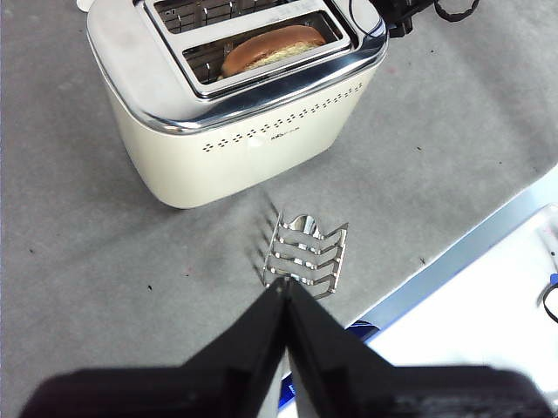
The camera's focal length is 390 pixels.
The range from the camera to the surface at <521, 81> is 25.5 in.
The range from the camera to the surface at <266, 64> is 12.6 in.
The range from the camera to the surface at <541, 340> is 19.0 in.
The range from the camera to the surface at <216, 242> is 17.6 in.
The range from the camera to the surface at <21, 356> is 14.6 in.
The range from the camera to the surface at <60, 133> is 18.1 in.
